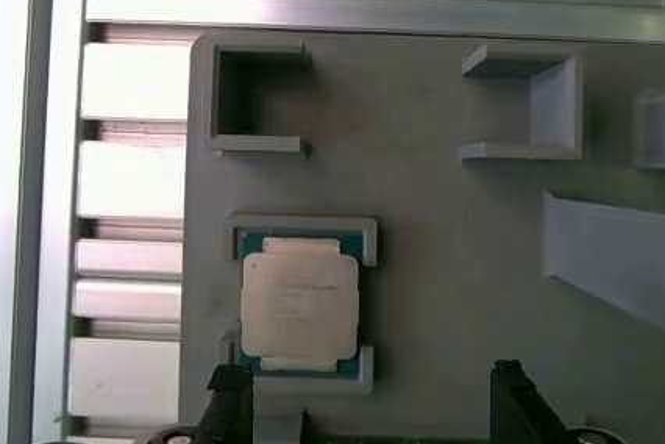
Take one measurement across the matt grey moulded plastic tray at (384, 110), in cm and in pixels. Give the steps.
Real size ≈ 15.6 cm
Edge pixels: (450, 436), (465, 38)
Size in pixels = √((465 − 450)² + (436 − 38)²) = 398 px
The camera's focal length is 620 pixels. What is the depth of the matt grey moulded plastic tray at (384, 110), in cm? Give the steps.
Depth = focal length × real size / size in pixels = 620 × 15.6 / 398 = 24.3 cm
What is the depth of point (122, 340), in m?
0.250
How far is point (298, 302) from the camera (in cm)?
22.7
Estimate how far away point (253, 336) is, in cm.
22.8
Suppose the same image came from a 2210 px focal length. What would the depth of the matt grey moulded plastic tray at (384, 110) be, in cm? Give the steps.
Depth = focal length × real size / size in pixels = 2210 × 15.6 / 398 = 86.6 cm
